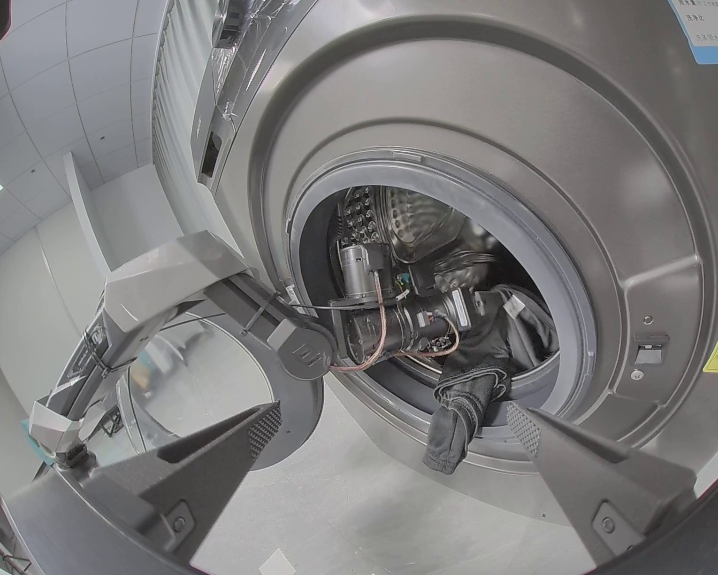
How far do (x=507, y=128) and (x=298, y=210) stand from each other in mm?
186

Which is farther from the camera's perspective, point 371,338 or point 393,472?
point 393,472

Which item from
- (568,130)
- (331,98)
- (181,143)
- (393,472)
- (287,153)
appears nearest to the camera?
(568,130)

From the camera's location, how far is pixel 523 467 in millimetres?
207

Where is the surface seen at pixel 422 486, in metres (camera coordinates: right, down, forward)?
(0.136, 0.468, 0.461)

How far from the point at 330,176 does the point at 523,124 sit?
0.429 feet

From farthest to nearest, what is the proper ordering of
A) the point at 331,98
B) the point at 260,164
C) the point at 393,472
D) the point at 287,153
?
the point at 393,472 → the point at 260,164 → the point at 287,153 → the point at 331,98

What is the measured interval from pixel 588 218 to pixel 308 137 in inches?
7.63

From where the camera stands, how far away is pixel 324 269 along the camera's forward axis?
0.33 metres

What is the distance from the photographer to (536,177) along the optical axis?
0.09m

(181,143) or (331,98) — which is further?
(181,143)

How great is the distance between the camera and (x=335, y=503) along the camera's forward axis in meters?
0.51

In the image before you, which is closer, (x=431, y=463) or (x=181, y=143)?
(x=431, y=463)

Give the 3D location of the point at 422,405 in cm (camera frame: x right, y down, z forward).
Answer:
(8.4, 16.3, 30.8)

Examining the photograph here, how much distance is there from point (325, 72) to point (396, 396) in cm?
36.1

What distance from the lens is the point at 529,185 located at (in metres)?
0.09

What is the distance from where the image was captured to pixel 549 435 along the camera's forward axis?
0.06 meters

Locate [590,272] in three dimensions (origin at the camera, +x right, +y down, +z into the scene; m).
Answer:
(0.115, -0.007, 0.089)

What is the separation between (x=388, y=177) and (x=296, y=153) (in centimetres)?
10.2

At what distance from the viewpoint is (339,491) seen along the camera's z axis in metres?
0.54

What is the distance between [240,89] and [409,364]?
1.326 feet

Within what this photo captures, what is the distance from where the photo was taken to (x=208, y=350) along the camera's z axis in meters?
0.34

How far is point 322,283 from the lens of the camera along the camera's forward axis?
337 millimetres
